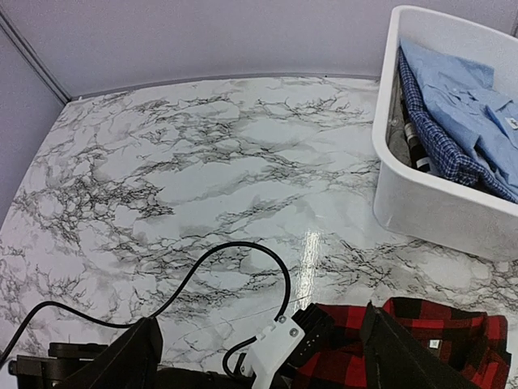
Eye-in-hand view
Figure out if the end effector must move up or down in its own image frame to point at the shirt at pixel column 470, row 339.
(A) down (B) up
A
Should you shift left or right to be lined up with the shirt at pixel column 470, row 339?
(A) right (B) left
A
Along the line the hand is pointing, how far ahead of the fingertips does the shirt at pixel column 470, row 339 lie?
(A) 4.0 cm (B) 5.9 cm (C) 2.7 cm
B
